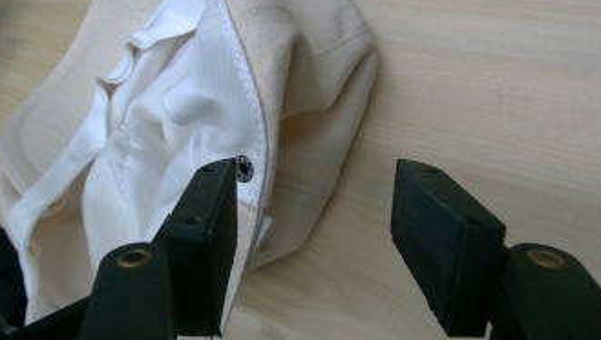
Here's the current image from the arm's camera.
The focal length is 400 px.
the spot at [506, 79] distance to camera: 18 centimetres.
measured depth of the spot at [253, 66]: 13 centimetres.
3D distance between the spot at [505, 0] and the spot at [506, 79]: 4 centimetres.
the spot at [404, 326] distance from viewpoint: 17 centimetres.
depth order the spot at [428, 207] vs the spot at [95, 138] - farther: The spot at [95, 138].
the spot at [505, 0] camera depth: 18 centimetres.
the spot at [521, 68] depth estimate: 17 centimetres.
